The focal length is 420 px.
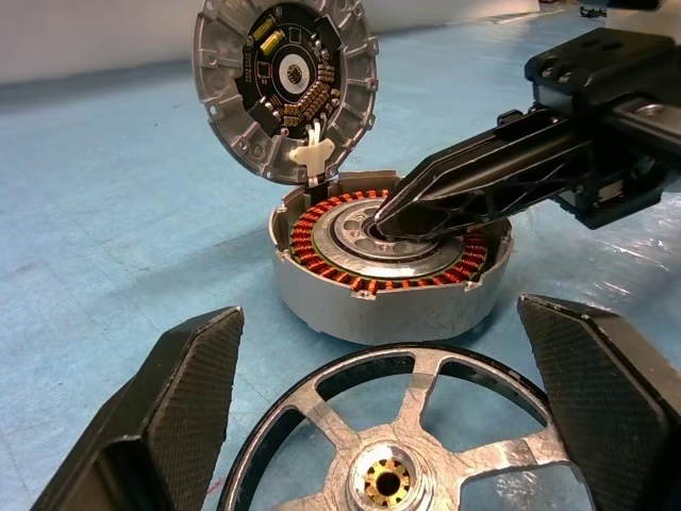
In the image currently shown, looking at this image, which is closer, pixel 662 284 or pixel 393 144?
pixel 662 284

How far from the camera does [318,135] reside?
0.612ft

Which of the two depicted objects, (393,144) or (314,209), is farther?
(393,144)

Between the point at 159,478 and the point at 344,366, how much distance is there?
70 mm

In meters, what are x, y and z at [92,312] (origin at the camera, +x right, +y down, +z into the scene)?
(-0.103, 0.022, 0.173)

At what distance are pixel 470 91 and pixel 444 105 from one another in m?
0.066

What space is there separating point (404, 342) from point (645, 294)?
13.3cm

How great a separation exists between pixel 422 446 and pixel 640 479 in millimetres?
45

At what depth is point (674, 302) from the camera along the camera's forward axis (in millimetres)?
184

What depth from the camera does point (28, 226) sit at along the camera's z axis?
0.222 meters

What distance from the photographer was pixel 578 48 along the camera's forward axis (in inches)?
5.69

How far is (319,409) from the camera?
11.5 centimetres

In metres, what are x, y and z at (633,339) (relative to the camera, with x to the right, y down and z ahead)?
(0.052, 0.014, 0.073)

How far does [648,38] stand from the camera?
13.2cm

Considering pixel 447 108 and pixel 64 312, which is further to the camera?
pixel 447 108

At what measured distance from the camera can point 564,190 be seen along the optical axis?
0.465 ft

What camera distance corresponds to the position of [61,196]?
0.811 feet

